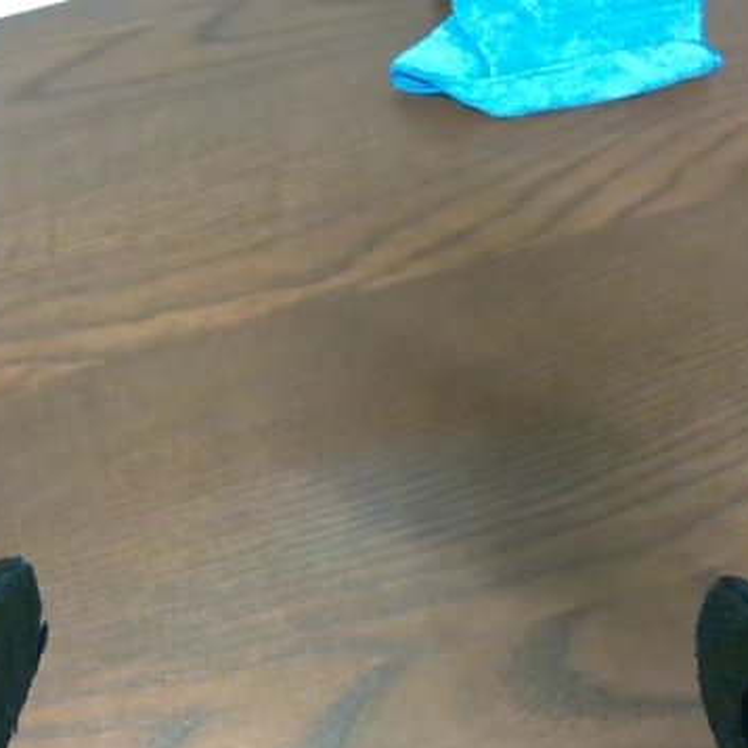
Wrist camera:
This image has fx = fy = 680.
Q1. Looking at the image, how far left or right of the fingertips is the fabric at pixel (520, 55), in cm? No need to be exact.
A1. 9 cm to the right

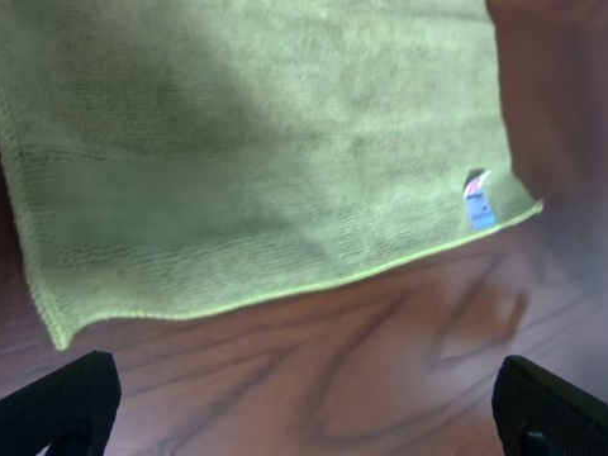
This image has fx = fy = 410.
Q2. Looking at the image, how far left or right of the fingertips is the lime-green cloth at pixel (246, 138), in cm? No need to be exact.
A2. 2 cm to the left

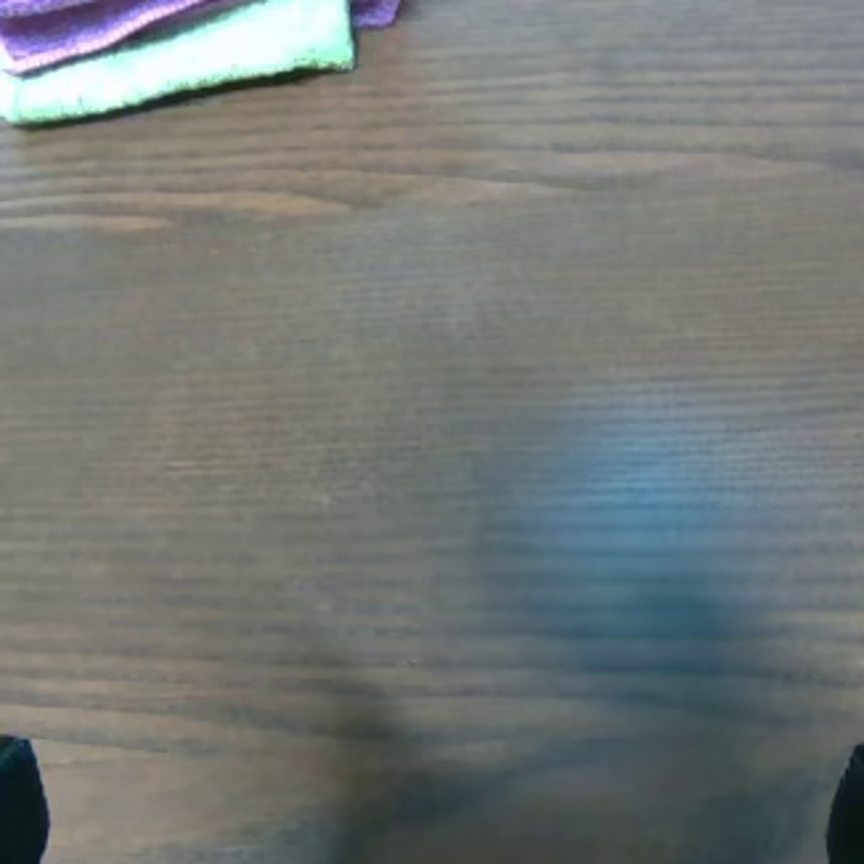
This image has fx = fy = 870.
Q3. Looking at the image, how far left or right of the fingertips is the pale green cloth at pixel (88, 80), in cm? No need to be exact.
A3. 13 cm to the left

